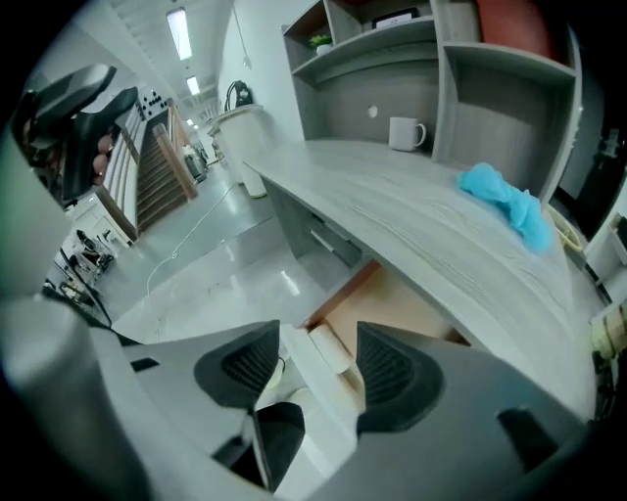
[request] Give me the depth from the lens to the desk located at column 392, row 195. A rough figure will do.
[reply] 19 centimetres.
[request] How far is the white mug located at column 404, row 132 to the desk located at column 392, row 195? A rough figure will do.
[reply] 31 centimetres.
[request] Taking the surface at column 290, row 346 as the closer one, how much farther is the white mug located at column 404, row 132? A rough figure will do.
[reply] 11 centimetres.
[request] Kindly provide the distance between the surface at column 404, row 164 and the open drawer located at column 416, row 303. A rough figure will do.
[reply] 28 centimetres.
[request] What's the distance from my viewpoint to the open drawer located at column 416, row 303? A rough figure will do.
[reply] 20 centimetres.
